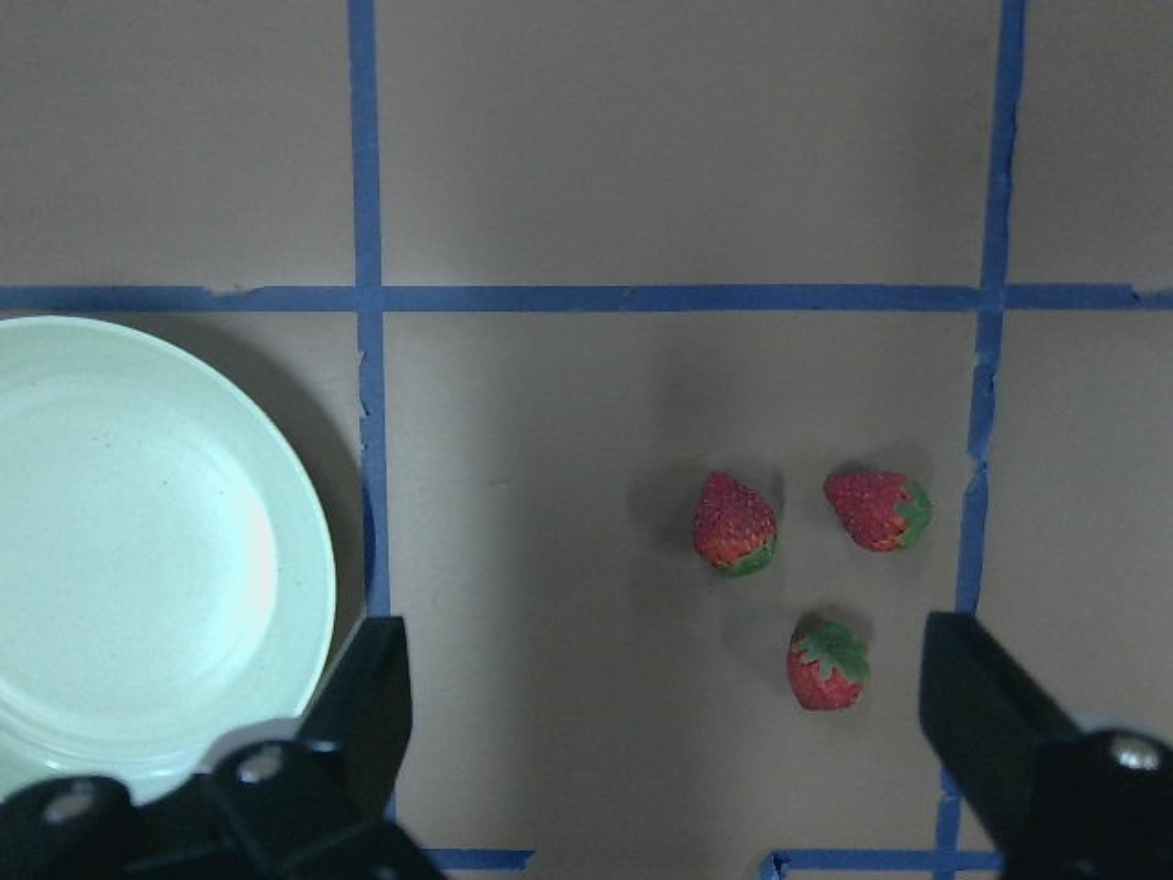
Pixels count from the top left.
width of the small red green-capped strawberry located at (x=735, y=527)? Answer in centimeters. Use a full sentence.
To fit around the small red green-capped strawberry located at (x=735, y=527), the fingers should spread 3.0 cm.
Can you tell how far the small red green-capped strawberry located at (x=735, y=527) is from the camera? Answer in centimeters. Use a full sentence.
The small red green-capped strawberry located at (x=735, y=527) has a depth from the camera of 31.3 cm.
